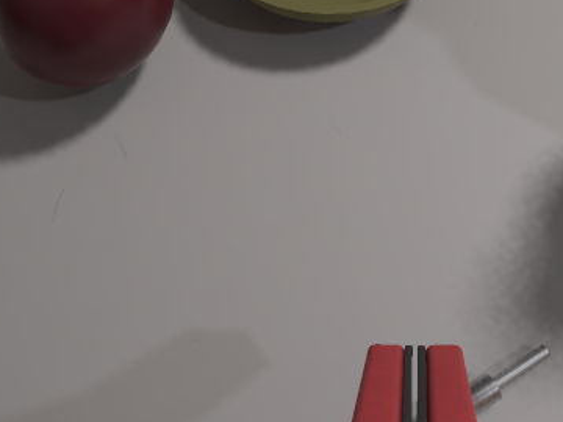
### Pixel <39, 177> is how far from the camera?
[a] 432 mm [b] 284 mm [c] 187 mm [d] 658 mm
c

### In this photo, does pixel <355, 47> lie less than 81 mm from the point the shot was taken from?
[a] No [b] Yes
a

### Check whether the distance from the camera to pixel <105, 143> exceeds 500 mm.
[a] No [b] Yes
a

